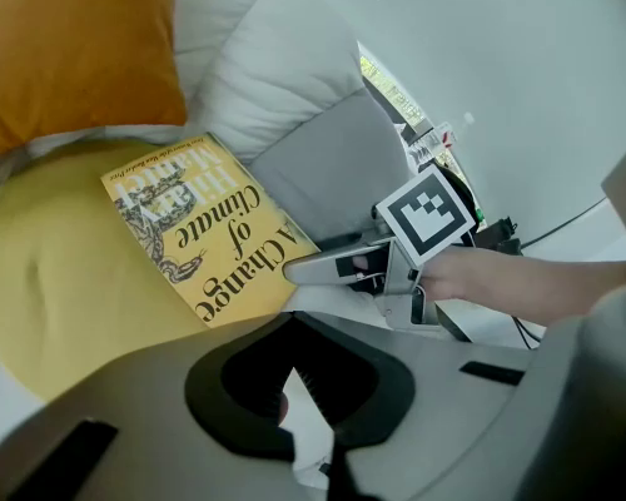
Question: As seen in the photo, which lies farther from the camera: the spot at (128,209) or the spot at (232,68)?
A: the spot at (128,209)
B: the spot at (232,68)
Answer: B

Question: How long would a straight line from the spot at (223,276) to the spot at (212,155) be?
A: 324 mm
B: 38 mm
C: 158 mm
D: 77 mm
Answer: C

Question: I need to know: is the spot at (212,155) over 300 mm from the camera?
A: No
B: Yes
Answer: A

